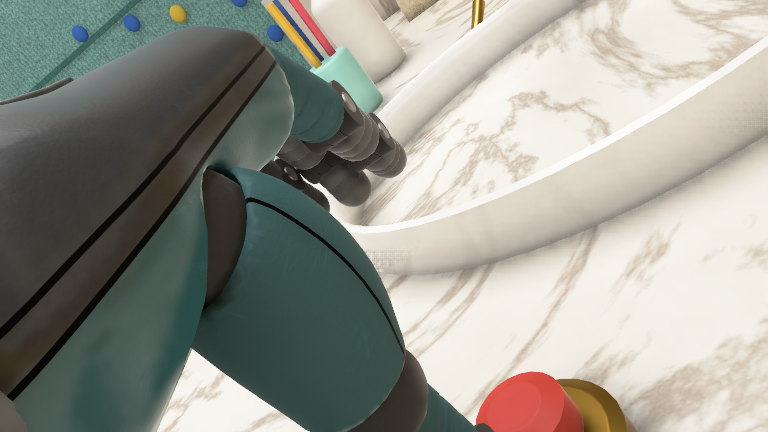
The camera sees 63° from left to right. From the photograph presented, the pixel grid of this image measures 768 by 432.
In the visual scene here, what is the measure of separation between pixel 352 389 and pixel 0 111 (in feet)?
0.206

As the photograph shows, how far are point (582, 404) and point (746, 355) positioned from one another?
6.8cm

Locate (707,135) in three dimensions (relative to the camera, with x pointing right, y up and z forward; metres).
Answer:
(0.179, 0.045, 0.349)

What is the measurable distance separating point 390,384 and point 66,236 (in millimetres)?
60

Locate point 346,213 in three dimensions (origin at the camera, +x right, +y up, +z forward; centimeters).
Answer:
(-3.5, 0.2, 59.2)

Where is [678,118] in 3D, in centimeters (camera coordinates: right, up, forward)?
(16.1, 5.3, 34.5)

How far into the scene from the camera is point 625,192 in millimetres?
368

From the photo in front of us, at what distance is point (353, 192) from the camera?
0.220m

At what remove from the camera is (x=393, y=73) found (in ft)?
3.304

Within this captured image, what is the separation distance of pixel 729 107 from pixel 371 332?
1.039ft

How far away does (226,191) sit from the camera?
91 mm

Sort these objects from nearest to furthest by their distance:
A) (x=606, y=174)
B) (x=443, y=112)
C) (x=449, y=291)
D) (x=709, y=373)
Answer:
(x=709, y=373) < (x=606, y=174) < (x=449, y=291) < (x=443, y=112)

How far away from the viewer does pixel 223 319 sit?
0.291ft

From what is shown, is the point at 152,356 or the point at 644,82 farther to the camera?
the point at 644,82

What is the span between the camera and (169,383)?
0.251 feet

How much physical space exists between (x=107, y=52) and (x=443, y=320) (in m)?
2.151

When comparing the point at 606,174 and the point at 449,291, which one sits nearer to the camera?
the point at 606,174

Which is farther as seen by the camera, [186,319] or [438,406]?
[438,406]

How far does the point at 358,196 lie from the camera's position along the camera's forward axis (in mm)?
221

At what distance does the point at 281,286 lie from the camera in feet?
0.295

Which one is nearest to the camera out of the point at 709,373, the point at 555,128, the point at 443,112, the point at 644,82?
the point at 709,373

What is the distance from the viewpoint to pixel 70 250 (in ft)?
0.208
